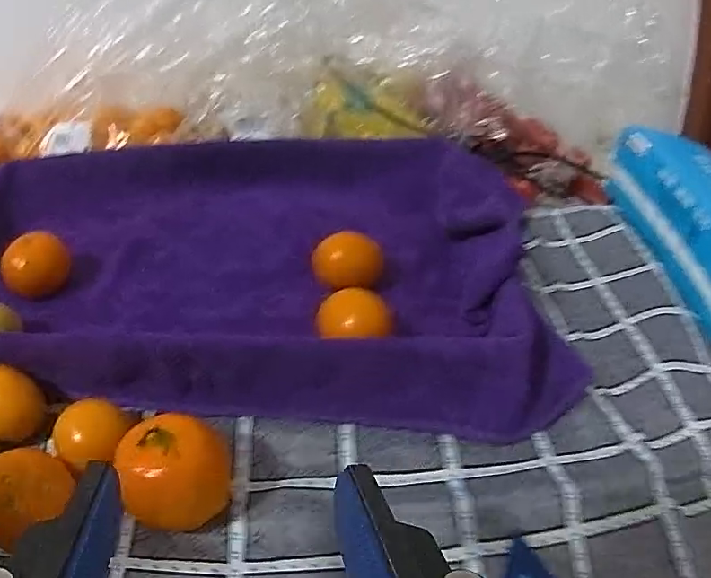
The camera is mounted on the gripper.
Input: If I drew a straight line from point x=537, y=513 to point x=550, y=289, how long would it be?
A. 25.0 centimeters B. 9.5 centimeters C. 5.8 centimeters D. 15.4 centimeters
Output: D
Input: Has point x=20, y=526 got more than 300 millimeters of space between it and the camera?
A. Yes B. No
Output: B
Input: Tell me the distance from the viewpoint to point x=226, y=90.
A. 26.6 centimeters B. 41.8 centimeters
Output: B
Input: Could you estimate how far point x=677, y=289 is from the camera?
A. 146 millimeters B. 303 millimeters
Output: B
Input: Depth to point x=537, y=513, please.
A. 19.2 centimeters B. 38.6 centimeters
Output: A
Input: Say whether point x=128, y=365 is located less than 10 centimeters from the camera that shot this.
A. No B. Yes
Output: A
